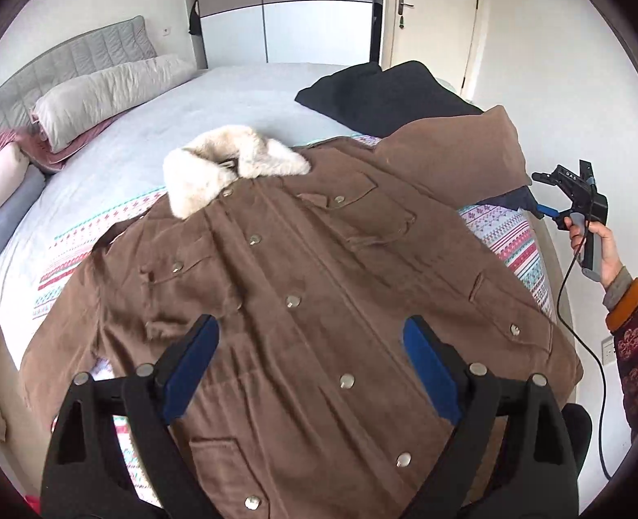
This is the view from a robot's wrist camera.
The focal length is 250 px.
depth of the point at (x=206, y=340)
Roughly 9.4 cm from the viewpoint.

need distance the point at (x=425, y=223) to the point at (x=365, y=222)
8.7 cm

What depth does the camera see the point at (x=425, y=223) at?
Roughly 32.3 cm.

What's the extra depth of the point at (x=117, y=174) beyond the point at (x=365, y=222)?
That's about 14.2 cm.

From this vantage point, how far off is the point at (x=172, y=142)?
It's roughly 54.3 cm from the lens.

